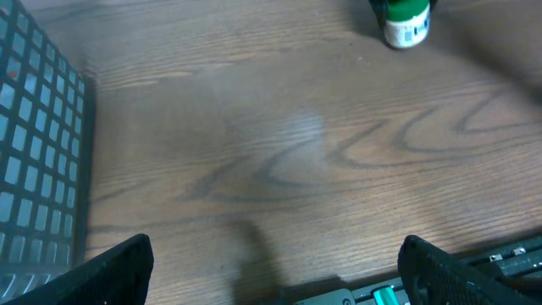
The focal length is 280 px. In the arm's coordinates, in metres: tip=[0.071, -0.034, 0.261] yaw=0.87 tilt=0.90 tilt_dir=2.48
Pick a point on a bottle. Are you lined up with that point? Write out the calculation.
Bottle: at (407, 13)
Going straight down, the gripper lands at: (282, 274)
Gap right in the picture ~ 0.191 m
Gap up in the picture ~ 0.351 m
Picture right, in the arm's axes = (cos(yaw), sin(yaw)) = (cos(0.87), sin(0.87)) = (0.645, 0.764)
Picture up, in the arm's axes = (-sin(yaw), cos(yaw)) = (-0.764, 0.645)
Move = gap right * picture right + gap up * picture up = 0.191 * (0.645, 0.764) + 0.351 * (-0.764, 0.645) = (-0.145, 0.372) m
New position = tip + move = (0.071, -0.034) + (-0.145, 0.372) = (-0.074, 0.338) m
Distance to move = sqrt((-0.145)**2 + 0.372**2) = 0.399 m
Lined up (within 0.02 m)? 0.399 >= 0.02, so no
